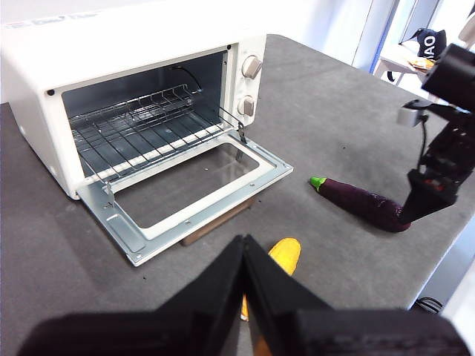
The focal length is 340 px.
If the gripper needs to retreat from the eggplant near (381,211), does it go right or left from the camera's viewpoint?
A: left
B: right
A: left
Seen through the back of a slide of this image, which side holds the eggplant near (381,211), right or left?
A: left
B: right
A: left
